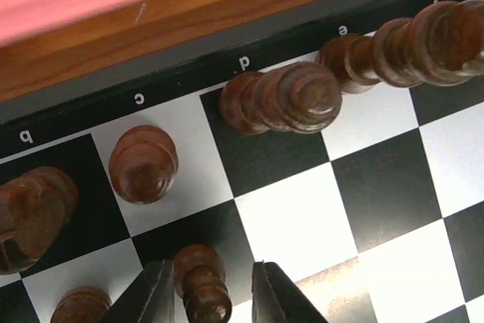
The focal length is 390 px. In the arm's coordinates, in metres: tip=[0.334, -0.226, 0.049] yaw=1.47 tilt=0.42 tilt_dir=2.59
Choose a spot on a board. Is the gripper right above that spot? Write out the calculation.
Board: pixel (396, 213)
Spot straight below the gripper: (214, 286)
Error right in the image ≈ 0.062 m
Error up in the image ≈ 0.011 m
Image right, in the arm's axes = (cos(yaw), sin(yaw)) = (cos(1.47), sin(1.47)) = (0.101, 0.995)
Image up, in the arm's axes = (-sin(yaw), cos(yaw)) = (-0.995, 0.101)
Move = error right * image right + error up * image up = 0.062 * (0.101, 0.995) + 0.011 * (-0.995, 0.101) = (-0.005, 0.063) m
New position = tip + move = (0.334, -0.226) + (-0.005, 0.063) = (0.329, -0.163) m
Length of the move = sqrt((-0.005)^2 + 0.063^2) = 0.063 m
Lined up (within 0.02 m)? 0.063 >= 0.02, so no
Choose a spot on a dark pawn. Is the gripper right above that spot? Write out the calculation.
Dark pawn: pixel (199, 267)
Spot straight below the gripper: (214, 286)
Error right in the image ≈ -0.003 m
Error up in the image ≈ 0.002 m
Image right, in the arm's axes = (cos(yaw), sin(yaw)) = (cos(1.47), sin(1.47)) = (0.101, 0.995)
Image up, in the arm's axes = (-sin(yaw), cos(yaw)) = (-0.995, 0.101)
Move = error right * image right + error up * image up = -0.003 * (0.101, 0.995) + 0.002 * (-0.995, 0.101) = (-0.002, -0.003) m
New position = tip + move = (0.334, -0.226) + (-0.002, -0.003) = (0.332, -0.229) m
Length of the move = sqrt((-0.002)^2 + (-0.003)^2) = 0.004 m
Lined up (within 0.02 m)? 0.004 < 0.02, so yes
